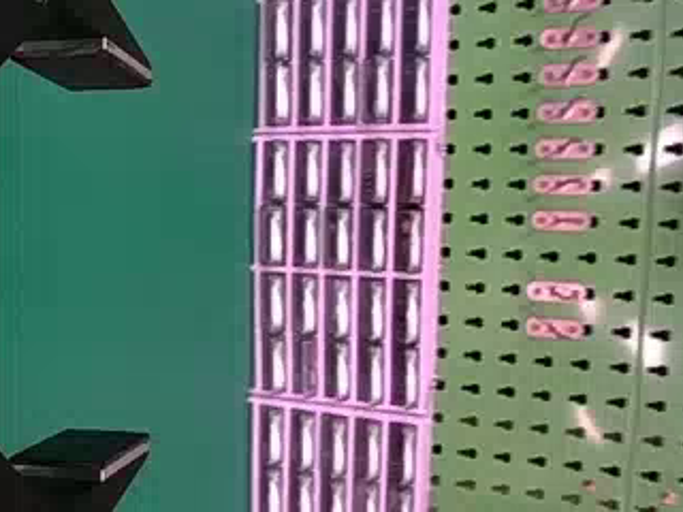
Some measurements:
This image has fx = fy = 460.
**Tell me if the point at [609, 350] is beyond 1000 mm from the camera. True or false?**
False

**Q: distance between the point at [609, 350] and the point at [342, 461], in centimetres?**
About 39.0 cm.

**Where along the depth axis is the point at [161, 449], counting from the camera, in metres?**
It's 0.450 m away.

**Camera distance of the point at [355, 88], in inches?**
Depth: 21.4 in.

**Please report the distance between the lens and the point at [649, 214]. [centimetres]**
Somewhere near 58.4 cm.

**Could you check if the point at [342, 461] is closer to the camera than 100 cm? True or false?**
True

